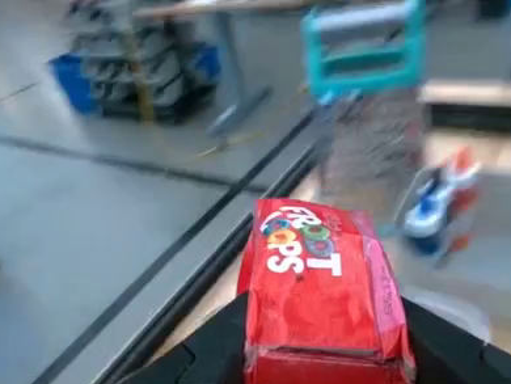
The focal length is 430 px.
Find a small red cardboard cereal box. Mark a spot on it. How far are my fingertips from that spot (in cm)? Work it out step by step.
Where the fingertips would meet: at (321, 314), depth ≈ 11.0 cm
Small red cardboard cereal box: at (329, 364), depth ≈ 7.8 cm
Ahead = object depth - fingertip depth = 7.8 - 11.0 = -3.2 cm
Right of the fingertips ≈ -0.1 cm
Down from the fingertips ≈ 0.4 cm
Straight-line distance = sqrt(ahead^2 + right^2 + down^2) = sqrt((-3.2)^2 + (-0.1)^2 + 0.4^2) = 3.2 cm
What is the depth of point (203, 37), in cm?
324.8
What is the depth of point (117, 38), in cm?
279.5
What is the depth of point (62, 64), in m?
3.339
